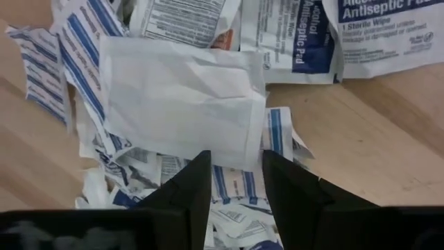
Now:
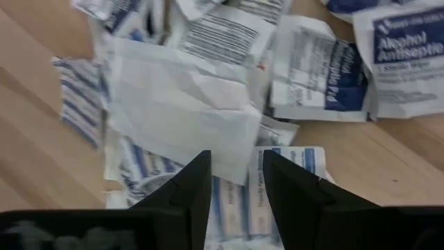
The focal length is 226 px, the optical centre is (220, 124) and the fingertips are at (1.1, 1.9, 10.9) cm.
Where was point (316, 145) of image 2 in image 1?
[282, 106]
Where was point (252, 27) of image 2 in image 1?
out of view
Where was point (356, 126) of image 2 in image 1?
[323, 88]
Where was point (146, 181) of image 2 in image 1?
[120, 154]
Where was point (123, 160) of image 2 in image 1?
[96, 135]
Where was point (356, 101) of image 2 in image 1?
[323, 62]
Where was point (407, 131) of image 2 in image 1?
[370, 91]
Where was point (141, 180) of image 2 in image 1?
[114, 154]
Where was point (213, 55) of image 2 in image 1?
[185, 22]
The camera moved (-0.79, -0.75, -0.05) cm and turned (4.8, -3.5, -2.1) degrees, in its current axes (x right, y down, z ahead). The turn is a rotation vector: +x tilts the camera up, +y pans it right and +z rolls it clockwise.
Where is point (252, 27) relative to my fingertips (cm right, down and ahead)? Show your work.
Same point in image 1: out of view, so can't triangulate
Depth: about 10.6 cm
Right of the camera = (x - centre x) * depth / focal length = (252 - 220) * 10.6 / 226 = 1.5 cm
Down from the camera = (y - centre y) * depth / focal length = (27 - 124) * 10.6 / 226 = -4.5 cm
From the fingertips = (right, down, depth) - fingertips = (1.5, -4.5, 10.6) - (1.1, 1.9, 10.9) = (0.4, -6.4, -0.3) cm
If I closed now, would that point be between the fingertips? no
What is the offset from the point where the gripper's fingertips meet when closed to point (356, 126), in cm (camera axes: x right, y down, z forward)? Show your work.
Same point in image 1: (323, 88)
Lens distortion: small
With the camera's turn undone = (323, 88) rotated by (-4.8, 3.5, 2.1) degrees = (340, 111)
Disparity in x = 340 - 356 = -16 px
Pixels from centre = 340 - 220 = 120 px
Depth = (focal length * move right - pixels from centre * move ahead) / disparity = (226 * (-0.79) - 120 * (-0.05)) / (-16) = (-178.54 - (-6)) / (-16) = -172.54 / (-16) = 10.8 cm
Right of the camera = (x - centre x) * depth / focal length = (356 - 220) * 10.8 / 226 = 6.5 cm
Down from the camera = (y - centre y) * depth / focal length = (126 - 124) * 10.8 / 226 = 0.1 cm
From the fingertips = (right, down, depth) - fingertips = (6.5, 0.1, 10.8) - (1.1, 1.9, 10.9) = (5.4, -1.8, -0.1) cm
If I closed now, would that point be between the fingertips? no
